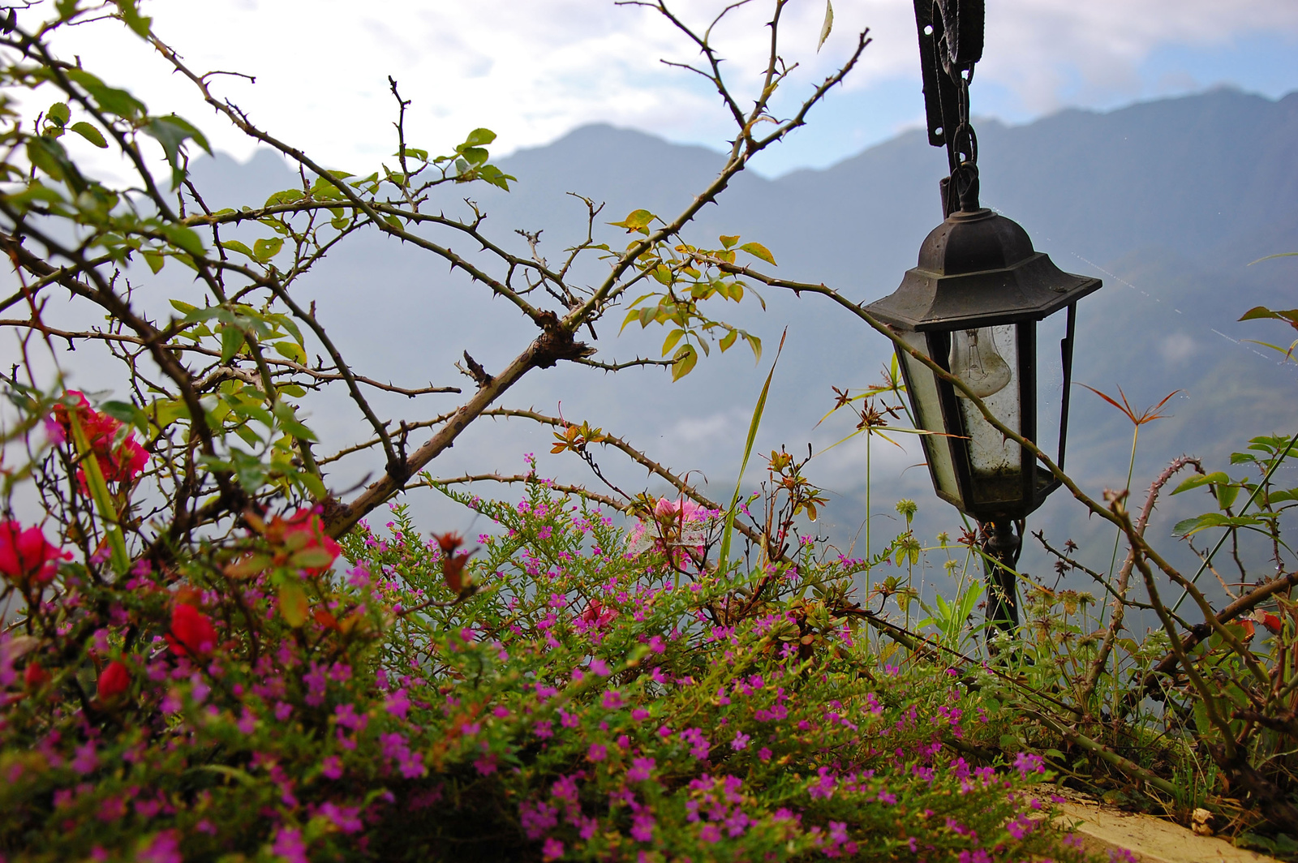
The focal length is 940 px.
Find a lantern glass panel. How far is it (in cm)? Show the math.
Pixel: (984, 436)
Edges: (993, 501), (999, 326)
Size in pixels = sqrt((999 - 993)**2 + (501 - 326)**2) = 175 px
True size ~ 16.5 cm
Depth = focal length * true size / size in pixels = 940 * 16.5 / 175 = 88.6 cm
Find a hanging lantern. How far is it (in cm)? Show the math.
Pixel: (986, 356)
Edges: (977, 211), (990, 519)
Size in pixels = sqrt((990 - 977)**2 + (519 - 211)**2) = 308 px
True size ~ 28.0 cm
Depth = focal length * true size / size in pixels = 940 * 28.0 / 308 = 85.5 cm
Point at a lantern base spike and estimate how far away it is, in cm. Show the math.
Pixel: (1003, 571)
Edges: (1001, 519), (1003, 631)
Size in pixels = sqrt((1003 - 1001)**2 + (631 - 519)**2) = 112 px
True size ~ 10.8 cm
Depth = focal length * true size / size in pixels = 940 * 10.8 / 112 = 90.6 cm
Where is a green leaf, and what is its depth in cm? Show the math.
Pixel: (743, 462)
Edges: (722, 568), (787, 330)
Size in pixels = sqrt((787 - 722)**2 + (568 - 330)**2) = 247 px
True size ~ 18.5 cm
Depth = focal length * true size / size in pixels = 940 * 18.5 / 247 = 70.4 cm
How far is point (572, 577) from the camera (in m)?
0.653
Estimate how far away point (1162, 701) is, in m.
0.831
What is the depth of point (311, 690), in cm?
41.8
